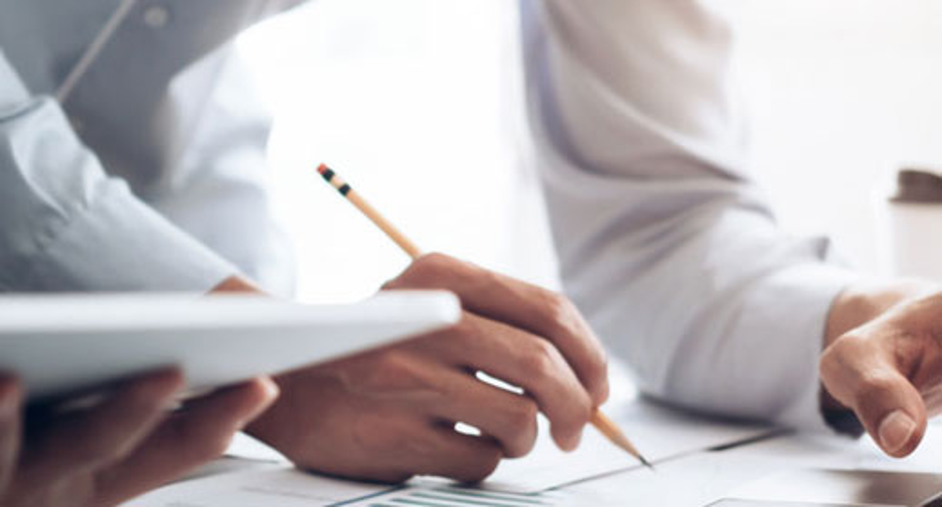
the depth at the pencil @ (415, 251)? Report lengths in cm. approx. 72.3 centimeters
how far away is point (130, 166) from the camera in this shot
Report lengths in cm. approx. 90.4 centimeters
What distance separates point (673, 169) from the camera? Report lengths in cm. approx. 96.8 centimeters
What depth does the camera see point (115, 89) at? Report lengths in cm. approx. 88.9 centimeters
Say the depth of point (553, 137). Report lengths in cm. approx. 102.2 centimeters
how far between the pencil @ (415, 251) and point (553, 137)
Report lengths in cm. approx. 31.3 centimeters
